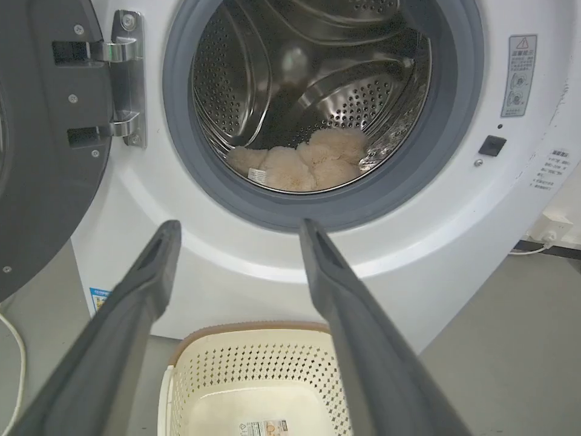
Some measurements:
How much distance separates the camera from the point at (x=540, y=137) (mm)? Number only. 338
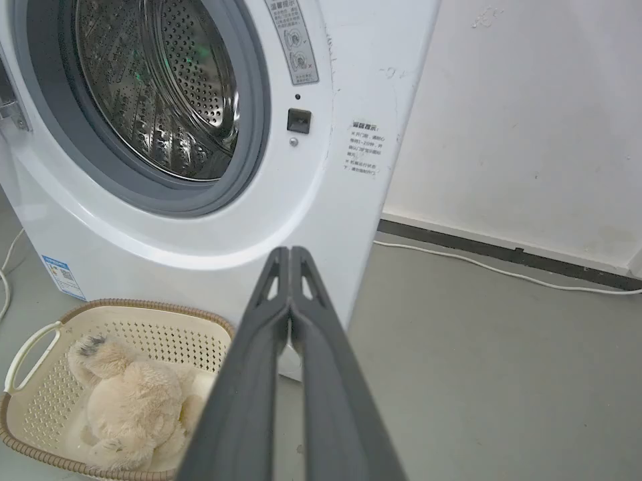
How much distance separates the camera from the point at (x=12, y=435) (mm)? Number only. 337
